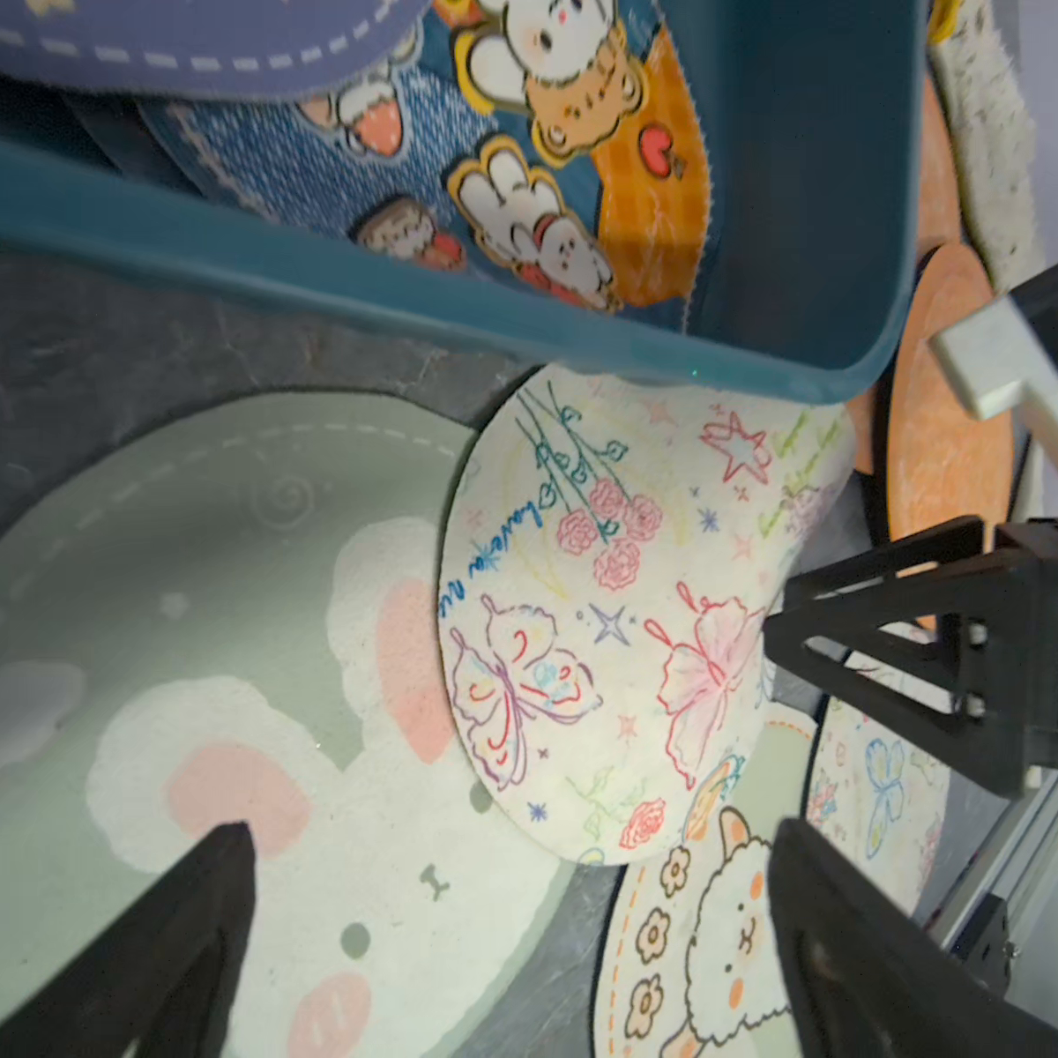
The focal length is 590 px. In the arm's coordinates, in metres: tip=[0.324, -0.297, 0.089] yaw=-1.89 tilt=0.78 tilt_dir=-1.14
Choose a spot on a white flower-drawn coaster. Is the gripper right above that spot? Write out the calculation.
White flower-drawn coaster: at (639, 501)
Where the gripper would land: (336, 740)
Offset right in the image: about 0.108 m
Offset up in the image: about 0.061 m
Image right, in the arm's axes = (cos(yaw), sin(yaw)) = (cos(-1.89), sin(-1.89)) = (-0.314, -0.949)
Image up, in the arm's axes = (-sin(yaw), cos(yaw)) = (0.949, -0.314)
Move = offset right * image right + offset up * image up = 0.108 * (-0.314, -0.949) + 0.061 * (0.949, -0.314) = (0.024, -0.122) m
Goal = tip + move = (0.324, -0.297) + (0.024, -0.122) = (0.348, -0.419) m
Distance to move = sqrt(0.024^2 + (-0.122)^2) = 0.124 m
Lined up (within 0.02 m)? 0.124 >= 0.02, so no
